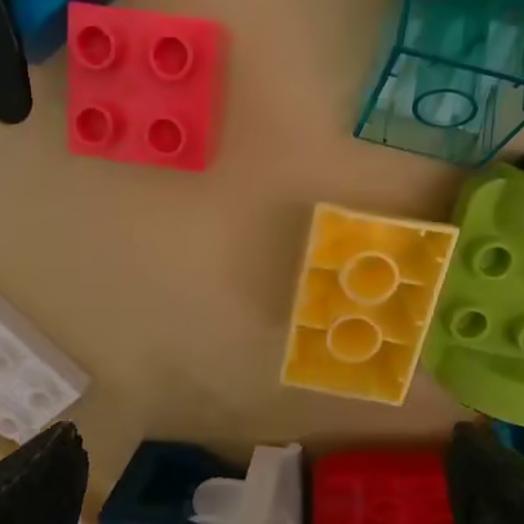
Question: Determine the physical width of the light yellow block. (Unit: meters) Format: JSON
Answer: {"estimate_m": 0.031}

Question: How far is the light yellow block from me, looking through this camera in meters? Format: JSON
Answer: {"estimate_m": 0.119}

